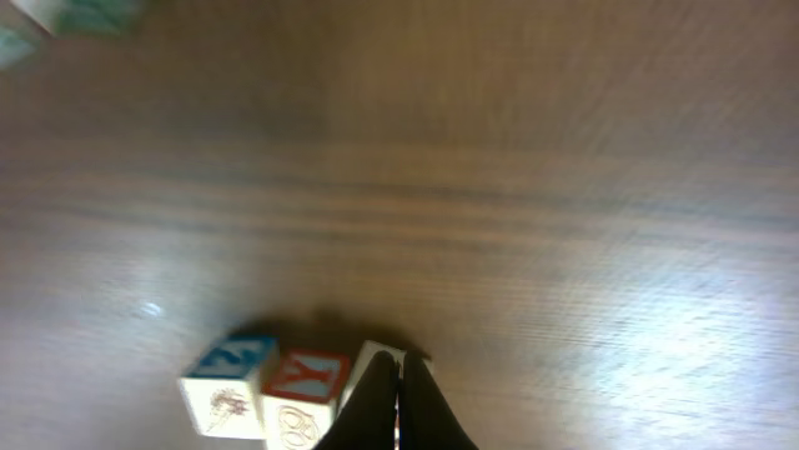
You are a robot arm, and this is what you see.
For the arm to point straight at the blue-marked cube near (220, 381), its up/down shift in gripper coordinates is 0.06 metres down.
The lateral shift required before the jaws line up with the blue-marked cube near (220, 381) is 0.07 metres left.
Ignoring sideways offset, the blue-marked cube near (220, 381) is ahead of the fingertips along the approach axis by 0.05 metres.
